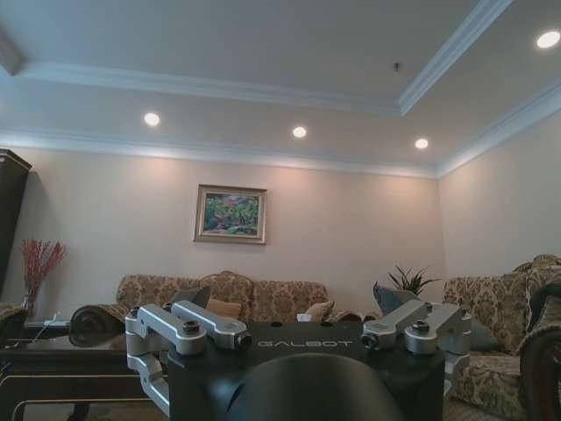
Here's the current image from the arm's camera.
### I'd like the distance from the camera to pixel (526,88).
Approximately 2.88 meters.

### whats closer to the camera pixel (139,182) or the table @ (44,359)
The table @ (44,359).

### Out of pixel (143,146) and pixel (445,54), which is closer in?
Pixel (445,54).

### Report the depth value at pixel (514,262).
Approximately 3.09 meters.

